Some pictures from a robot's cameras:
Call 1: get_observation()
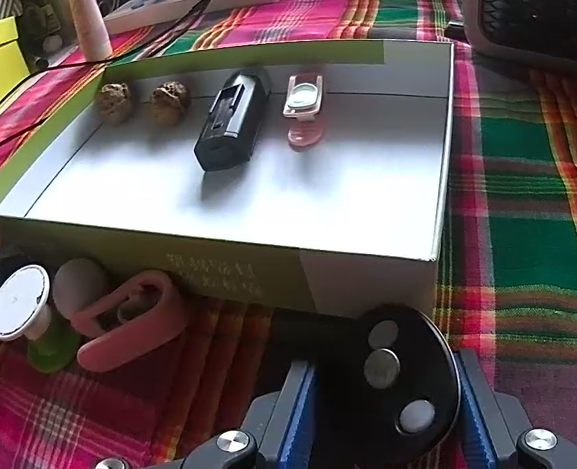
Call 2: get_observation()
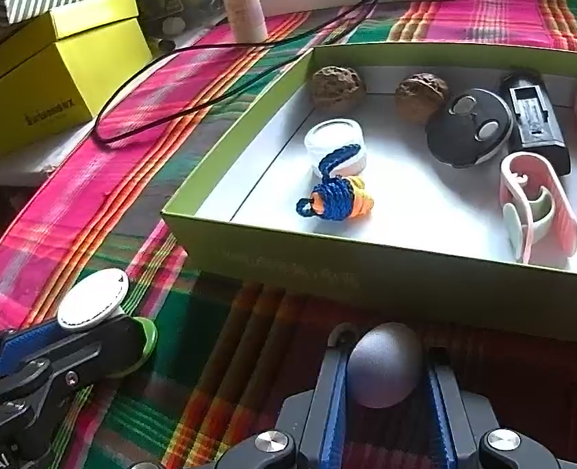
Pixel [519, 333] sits 0.11 m from the camera.
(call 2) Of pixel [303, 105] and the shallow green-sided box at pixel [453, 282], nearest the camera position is the shallow green-sided box at pixel [453, 282].
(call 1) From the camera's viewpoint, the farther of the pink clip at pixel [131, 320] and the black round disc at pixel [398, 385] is the pink clip.
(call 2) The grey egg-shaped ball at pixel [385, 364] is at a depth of 0.10 m.
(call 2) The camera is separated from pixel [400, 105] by 0.20 m.
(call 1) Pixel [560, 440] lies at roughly 0.06 m from the camera.
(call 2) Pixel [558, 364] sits 0.11 m from the camera.
